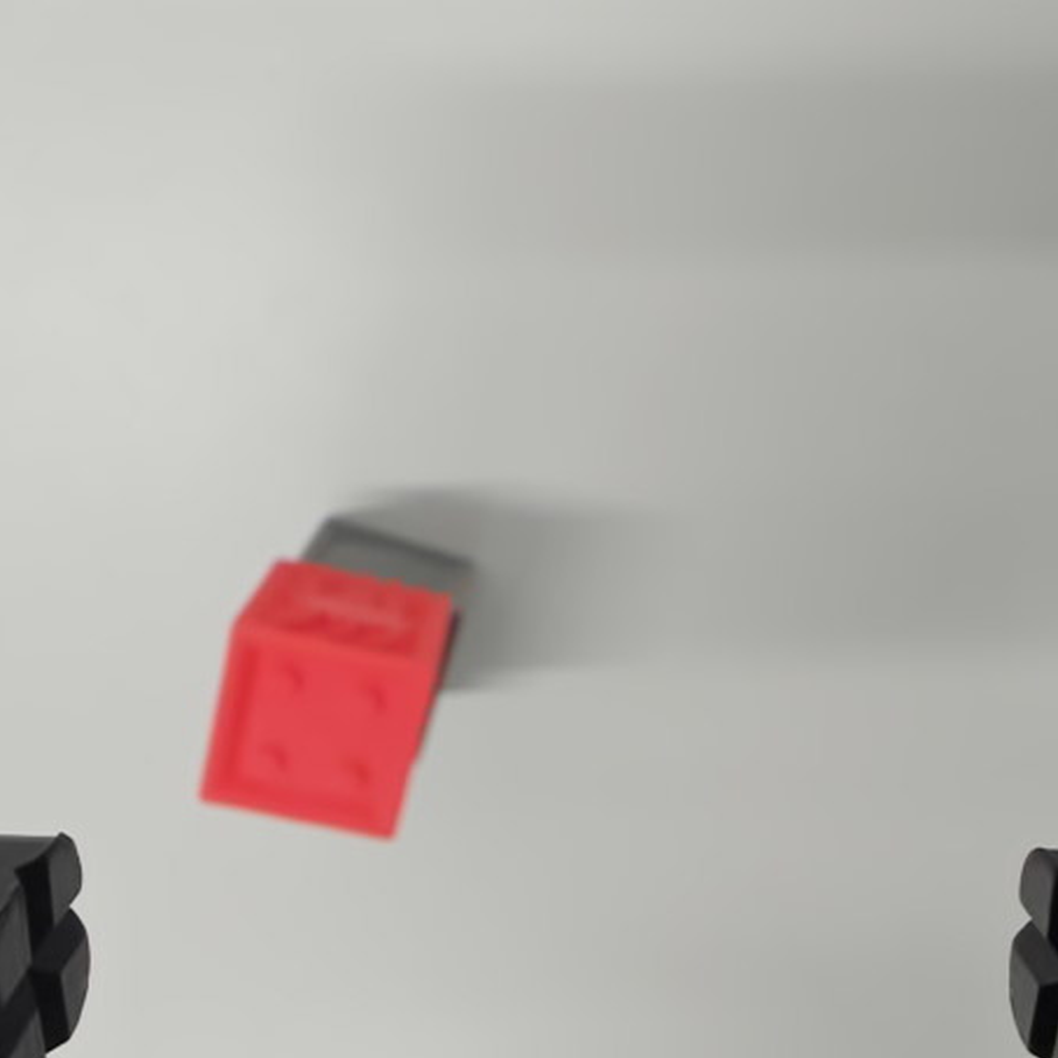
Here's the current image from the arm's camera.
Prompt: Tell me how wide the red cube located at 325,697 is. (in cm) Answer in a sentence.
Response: To fit around the red cube located at 325,697, the fingers should spread 5.5 cm.

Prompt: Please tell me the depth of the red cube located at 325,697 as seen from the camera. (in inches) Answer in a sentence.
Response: Measured from the camera, the red cube located at 325,697 is 12.5 in away.

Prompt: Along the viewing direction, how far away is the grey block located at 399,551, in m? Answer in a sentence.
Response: The grey block located at 399,551 has a depth from the camera of 0.406 m.

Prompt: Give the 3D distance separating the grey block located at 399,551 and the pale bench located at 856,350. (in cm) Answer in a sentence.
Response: The straight-line distance between the grey block located at 399,551 and the pale bench located at 856,350 is 16.8 cm.

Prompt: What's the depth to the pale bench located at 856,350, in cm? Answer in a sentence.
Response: The estimated depth of the pale bench located at 856,350 from the camera is 39.3 cm.

